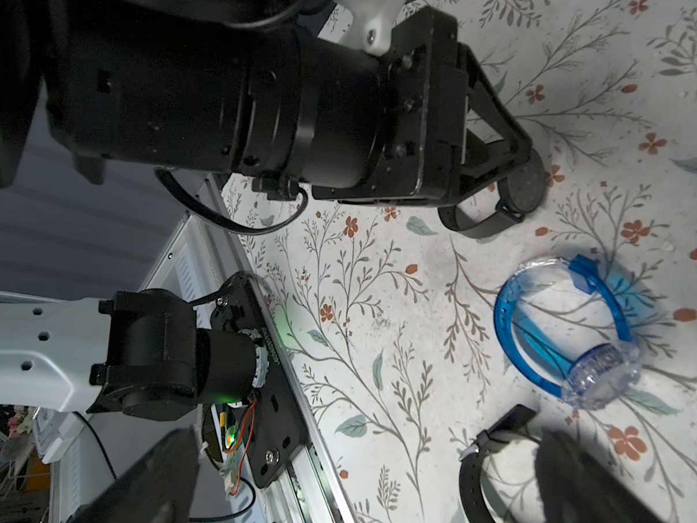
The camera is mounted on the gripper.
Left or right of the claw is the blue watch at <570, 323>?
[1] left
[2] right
[2]
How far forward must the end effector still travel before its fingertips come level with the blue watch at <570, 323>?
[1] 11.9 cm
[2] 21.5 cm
[1]
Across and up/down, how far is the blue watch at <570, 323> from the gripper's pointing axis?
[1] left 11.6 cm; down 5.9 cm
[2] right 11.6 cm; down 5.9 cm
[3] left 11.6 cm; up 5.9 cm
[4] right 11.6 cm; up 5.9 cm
[2]
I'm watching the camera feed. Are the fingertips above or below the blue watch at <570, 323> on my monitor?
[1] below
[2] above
[1]
